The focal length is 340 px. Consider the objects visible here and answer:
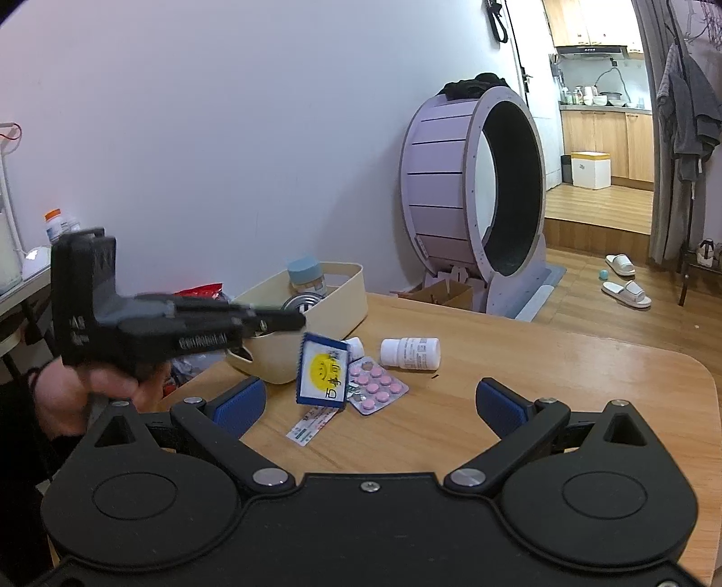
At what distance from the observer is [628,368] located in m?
0.270

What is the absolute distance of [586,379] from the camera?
278mm

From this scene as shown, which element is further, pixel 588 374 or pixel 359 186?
pixel 359 186

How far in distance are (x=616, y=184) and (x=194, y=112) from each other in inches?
131.93

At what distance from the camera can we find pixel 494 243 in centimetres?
155.0

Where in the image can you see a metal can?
(303,304)

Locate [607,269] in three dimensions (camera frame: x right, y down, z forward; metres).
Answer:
(1.255, -0.159, 1.454)

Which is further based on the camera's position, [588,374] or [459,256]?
[459,256]

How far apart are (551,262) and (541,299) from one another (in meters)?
0.441

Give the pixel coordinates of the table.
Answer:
(564, 397)

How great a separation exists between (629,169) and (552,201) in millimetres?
1149

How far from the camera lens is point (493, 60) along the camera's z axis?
1.598 m

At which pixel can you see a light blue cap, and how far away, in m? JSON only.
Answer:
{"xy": [305, 273], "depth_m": 0.461}

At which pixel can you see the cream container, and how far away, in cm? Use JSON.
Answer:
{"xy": [343, 289], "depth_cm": 40.9}

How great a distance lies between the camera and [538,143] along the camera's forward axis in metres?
1.324

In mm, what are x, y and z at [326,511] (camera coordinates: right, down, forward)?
(-7, 36, 49)

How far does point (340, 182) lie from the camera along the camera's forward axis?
1117 mm

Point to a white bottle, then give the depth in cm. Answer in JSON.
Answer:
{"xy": [411, 353], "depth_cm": 33.5}

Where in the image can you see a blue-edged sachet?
(323,372)

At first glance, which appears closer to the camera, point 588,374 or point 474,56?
point 588,374

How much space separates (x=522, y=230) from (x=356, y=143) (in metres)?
0.918

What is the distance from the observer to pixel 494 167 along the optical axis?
1562mm

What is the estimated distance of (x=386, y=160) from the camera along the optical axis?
1.228 meters
